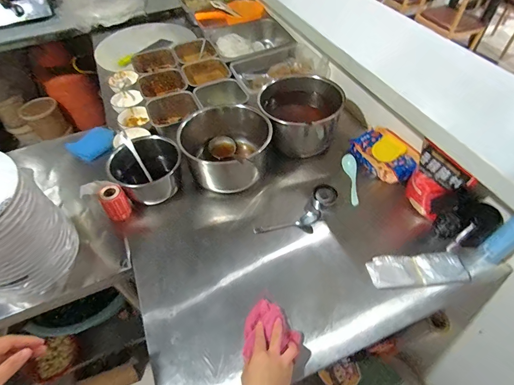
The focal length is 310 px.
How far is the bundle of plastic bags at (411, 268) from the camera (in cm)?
69.4
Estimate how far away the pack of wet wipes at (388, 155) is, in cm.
90.1
